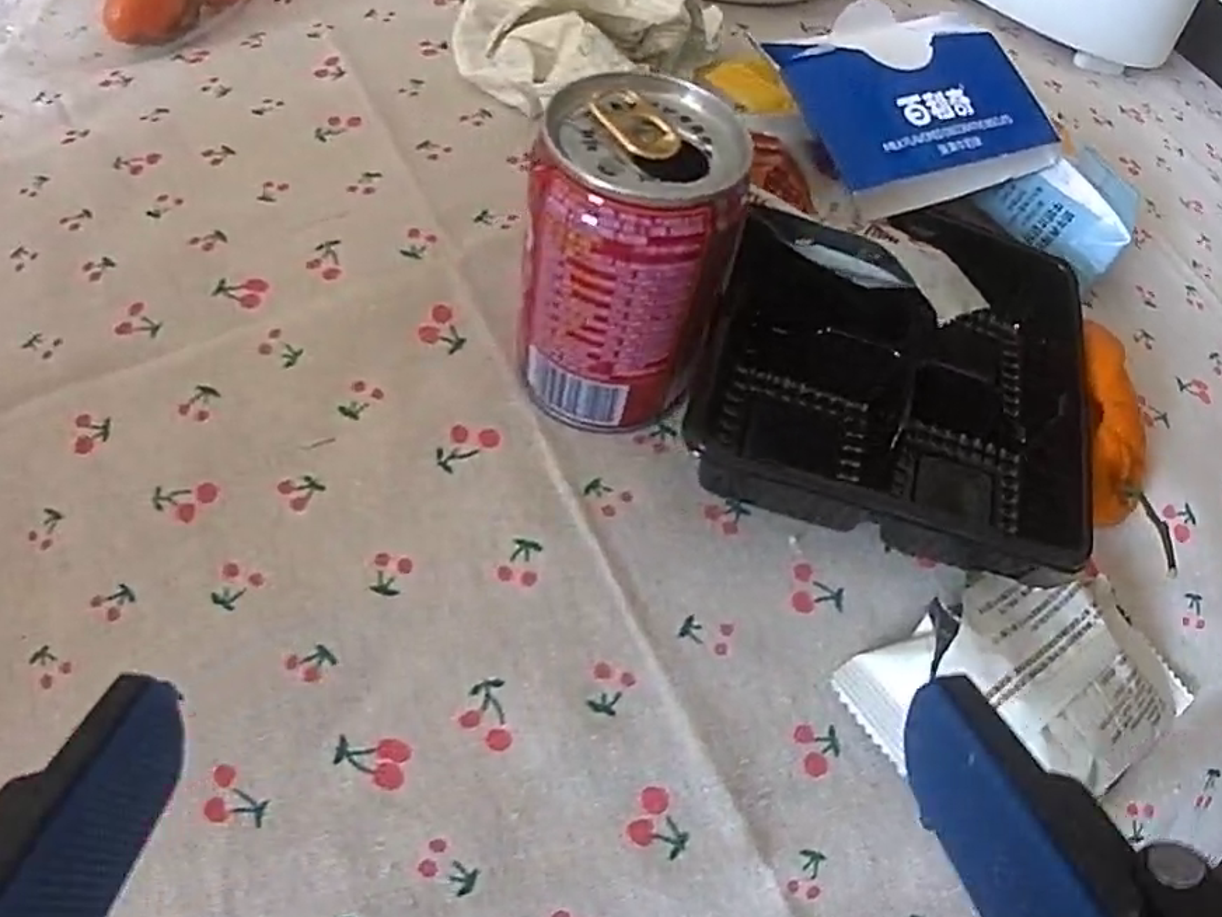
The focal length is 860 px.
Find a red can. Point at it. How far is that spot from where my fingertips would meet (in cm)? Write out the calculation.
Where the fingertips would meet: at (538, 667), depth ≈ 13.1 cm
Red can: at (629, 250), depth ≈ 18.1 cm
Ahead = object depth − fingertip depth = 18.1 − 13.1 = 5.0 cm
Right of the fingertips ≈ 1.9 cm
Down from the fingertips ≈ -7.6 cm
Total distance = √(ahead² + right² + down²) = √(5.0² + 1.9² + (-7.6)²) = 9.3 cm
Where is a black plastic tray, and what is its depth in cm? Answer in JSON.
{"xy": [900, 401], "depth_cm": 22.6}
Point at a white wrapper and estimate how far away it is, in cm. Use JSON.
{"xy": [1025, 683], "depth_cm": 18.3}
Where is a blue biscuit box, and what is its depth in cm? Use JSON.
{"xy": [929, 117], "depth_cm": 22.5}
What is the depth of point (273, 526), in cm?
21.7
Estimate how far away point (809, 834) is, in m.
0.182
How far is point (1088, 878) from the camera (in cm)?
6.2
